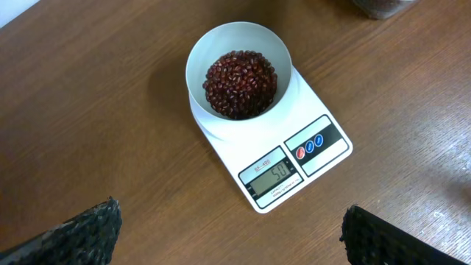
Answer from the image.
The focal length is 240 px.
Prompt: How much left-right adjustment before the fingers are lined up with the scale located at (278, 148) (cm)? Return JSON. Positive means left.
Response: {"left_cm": -5.6}

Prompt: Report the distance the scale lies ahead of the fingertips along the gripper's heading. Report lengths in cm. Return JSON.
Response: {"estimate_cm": 20.0}

